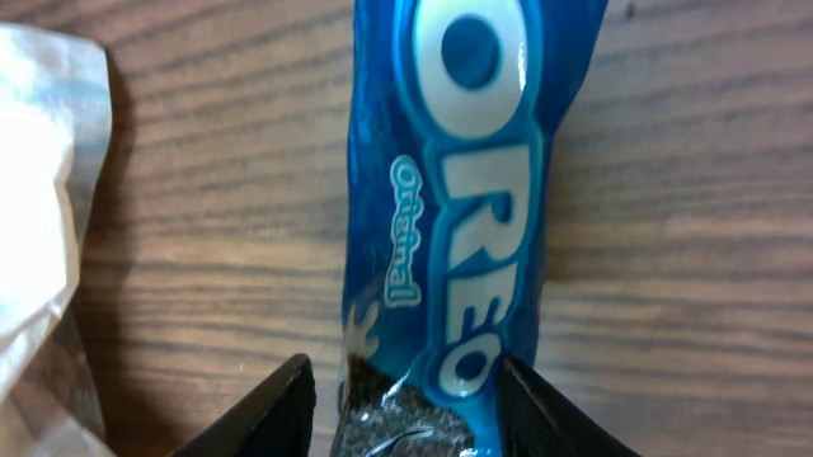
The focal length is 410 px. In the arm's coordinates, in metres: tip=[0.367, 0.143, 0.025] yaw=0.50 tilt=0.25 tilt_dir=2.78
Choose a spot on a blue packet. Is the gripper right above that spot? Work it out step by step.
Blue packet: pixel (473, 64)
Going straight down, the gripper lands at: (402, 377)
Offset right in the picture ≈ 0.013 m
Offset up in the picture ≈ 0.067 m
Picture right, in the arm's axes = (cos(yaw), sin(yaw)) = (cos(0.50), sin(0.50)) = (0.878, 0.479)
Picture up, in the arm's axes = (-sin(yaw), cos(yaw)) = (-0.479, 0.878)
Move = offset right · picture right + offset up · picture up = 0.013 · (0.878, 0.479) + 0.067 · (-0.479, 0.878) = (-0.021, 0.065) m
Target = tip + move = (0.367, 0.143) + (-0.021, 0.065) = (0.346, 0.208) m
Length of the move = √((-0.021)² + 0.065²) = 0.068 m
Lined up (within 0.02 m)? 0.068 ≥ 0.02, so no
